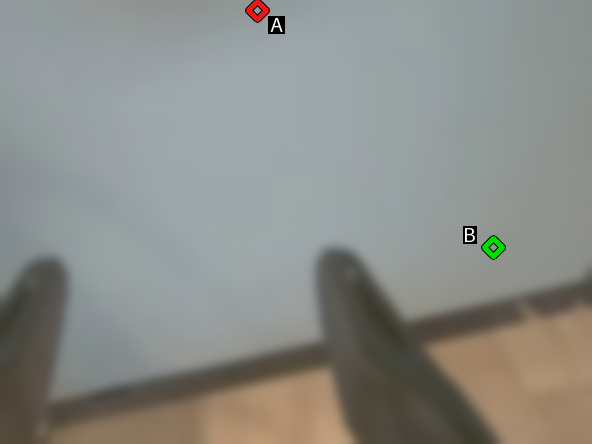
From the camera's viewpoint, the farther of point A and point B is point B.
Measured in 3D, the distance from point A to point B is 24.3 cm.
